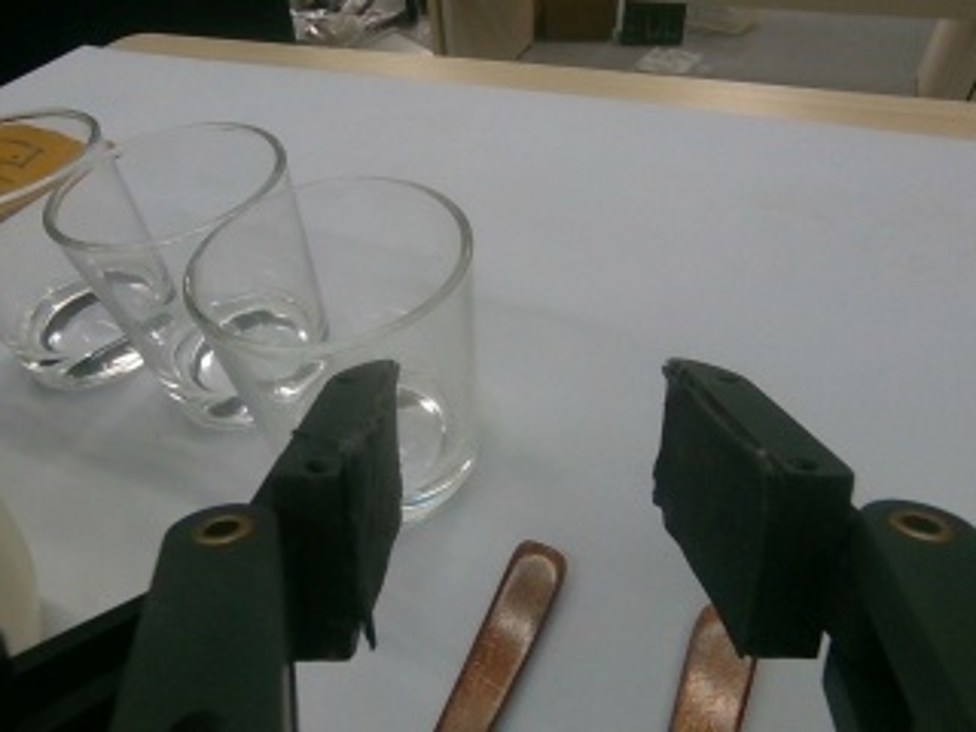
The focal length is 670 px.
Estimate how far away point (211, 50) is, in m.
0.58
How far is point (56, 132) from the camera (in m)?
0.25
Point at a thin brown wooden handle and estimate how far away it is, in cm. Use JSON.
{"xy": [538, 565], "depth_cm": 18.9}
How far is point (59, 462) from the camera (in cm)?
23.9
